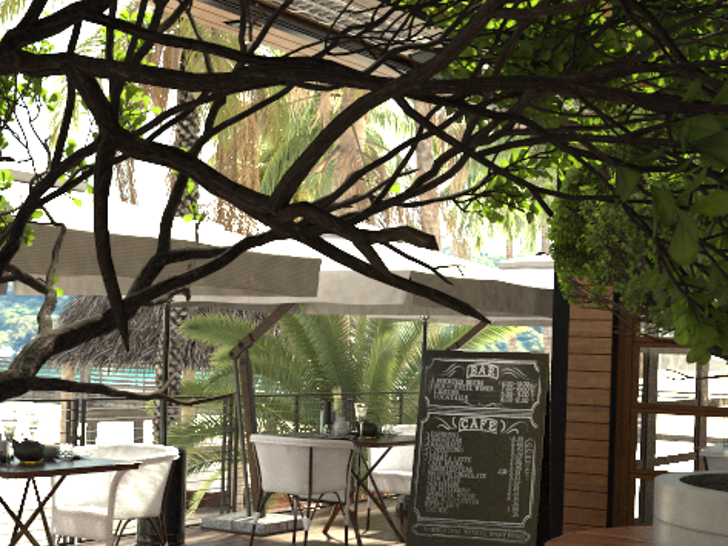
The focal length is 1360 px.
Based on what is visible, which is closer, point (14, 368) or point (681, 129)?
point (681, 129)

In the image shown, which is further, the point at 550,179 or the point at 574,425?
the point at 574,425

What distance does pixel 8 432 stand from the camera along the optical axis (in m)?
6.65

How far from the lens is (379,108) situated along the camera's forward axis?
4983cm

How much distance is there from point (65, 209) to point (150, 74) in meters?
5.58

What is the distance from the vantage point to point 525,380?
8.23 meters

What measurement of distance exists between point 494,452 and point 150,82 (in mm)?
7477

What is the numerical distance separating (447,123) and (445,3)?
33 cm

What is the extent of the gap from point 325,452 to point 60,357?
18322 millimetres

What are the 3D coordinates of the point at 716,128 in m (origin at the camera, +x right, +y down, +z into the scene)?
(0.18, -0.07, 0.72)

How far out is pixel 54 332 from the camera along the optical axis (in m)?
1.95

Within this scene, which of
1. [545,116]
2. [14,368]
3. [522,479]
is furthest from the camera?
[522,479]

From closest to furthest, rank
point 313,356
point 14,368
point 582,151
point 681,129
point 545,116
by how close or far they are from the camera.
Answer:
point 681,129 < point 582,151 < point 14,368 < point 545,116 < point 313,356

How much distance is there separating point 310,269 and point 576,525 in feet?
10.6

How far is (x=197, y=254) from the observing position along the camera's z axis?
2.22 meters

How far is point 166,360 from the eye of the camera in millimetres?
8580

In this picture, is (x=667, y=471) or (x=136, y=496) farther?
(x=667, y=471)

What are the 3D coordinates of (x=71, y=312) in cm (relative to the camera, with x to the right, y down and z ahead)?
(-586, 80, 2705)

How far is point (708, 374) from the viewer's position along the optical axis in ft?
30.1

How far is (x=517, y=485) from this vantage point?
26.4 feet

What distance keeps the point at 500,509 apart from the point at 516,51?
6.13 m

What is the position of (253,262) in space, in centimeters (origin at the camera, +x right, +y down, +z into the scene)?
(-56, -5, 688)

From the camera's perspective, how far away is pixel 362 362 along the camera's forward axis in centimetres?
1614
